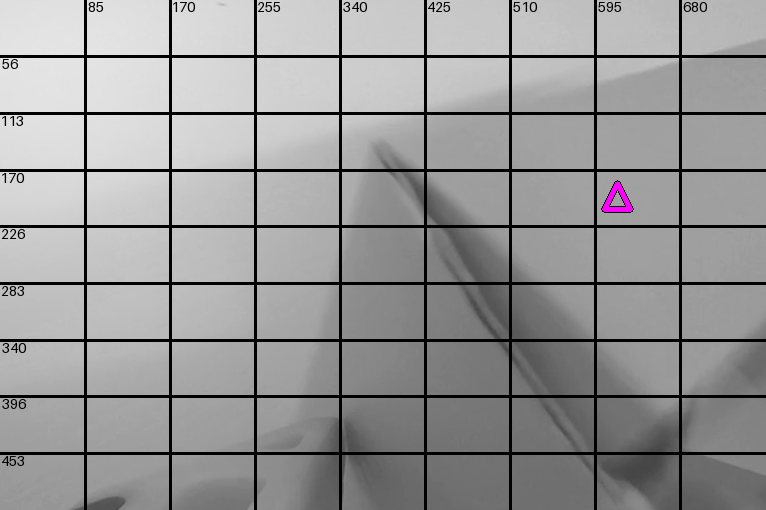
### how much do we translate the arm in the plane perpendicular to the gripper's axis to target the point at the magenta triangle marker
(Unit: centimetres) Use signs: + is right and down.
2.3, -4.8

